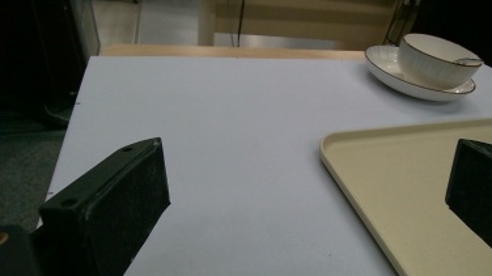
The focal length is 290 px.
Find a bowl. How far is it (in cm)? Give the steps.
Position in the image: (437, 64)
Edge pixels: (399, 51), (472, 75)
Apparent span = √((472 - 399)² + (75 - 51)²) = 77 px
True span ≈ 10.6 cm
Distance from the camera = focal length · true span / apparent span = 290 · 10.6 / 77 = 39.9 cm
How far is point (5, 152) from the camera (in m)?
1.102
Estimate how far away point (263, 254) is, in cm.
19.6
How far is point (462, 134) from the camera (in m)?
0.370
